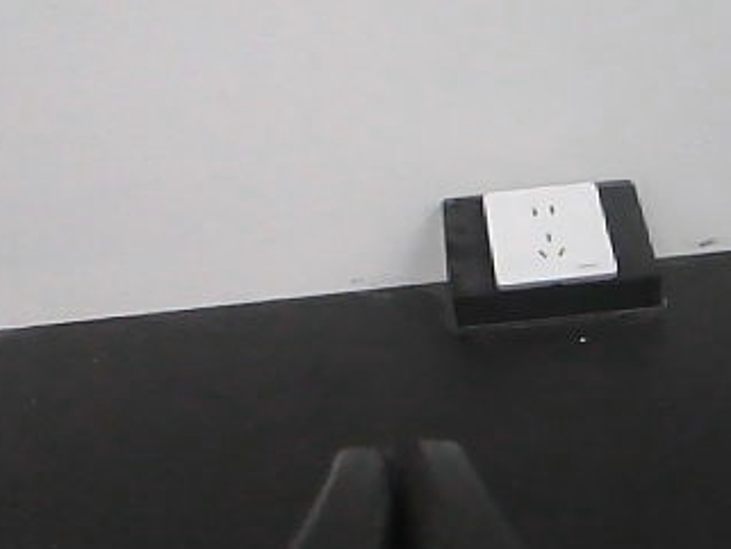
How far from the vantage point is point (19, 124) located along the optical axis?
32.20 inches

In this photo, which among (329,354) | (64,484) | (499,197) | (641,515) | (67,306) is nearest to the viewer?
(641,515)

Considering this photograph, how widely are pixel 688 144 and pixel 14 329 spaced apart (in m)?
0.534

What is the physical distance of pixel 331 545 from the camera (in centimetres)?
9.3

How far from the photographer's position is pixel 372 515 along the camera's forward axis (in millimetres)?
98

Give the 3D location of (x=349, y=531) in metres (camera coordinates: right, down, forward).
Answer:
(-0.001, 0.022, 0.095)

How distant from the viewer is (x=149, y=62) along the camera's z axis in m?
0.801

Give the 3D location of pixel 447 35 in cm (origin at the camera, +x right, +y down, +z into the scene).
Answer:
(5.9, -17.2, 79.4)

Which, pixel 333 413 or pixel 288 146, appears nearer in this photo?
pixel 333 413

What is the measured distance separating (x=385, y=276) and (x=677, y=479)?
33.9 centimetres

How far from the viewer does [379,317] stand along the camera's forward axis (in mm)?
813

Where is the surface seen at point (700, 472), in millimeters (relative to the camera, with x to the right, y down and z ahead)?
(176, 104, 585)

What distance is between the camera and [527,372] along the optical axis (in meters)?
0.709

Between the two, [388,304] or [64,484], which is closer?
[64,484]

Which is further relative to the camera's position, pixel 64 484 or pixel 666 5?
pixel 666 5

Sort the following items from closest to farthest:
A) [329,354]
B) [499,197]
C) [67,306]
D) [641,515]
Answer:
[641,515]
[329,354]
[499,197]
[67,306]

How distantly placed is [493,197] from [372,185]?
92 millimetres

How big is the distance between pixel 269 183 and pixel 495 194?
0.169 metres

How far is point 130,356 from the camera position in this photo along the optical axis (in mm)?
802

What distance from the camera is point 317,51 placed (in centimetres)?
79.9

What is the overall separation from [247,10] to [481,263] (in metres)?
0.245

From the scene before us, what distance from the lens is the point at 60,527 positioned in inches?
24.01

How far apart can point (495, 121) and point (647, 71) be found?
0.381 ft
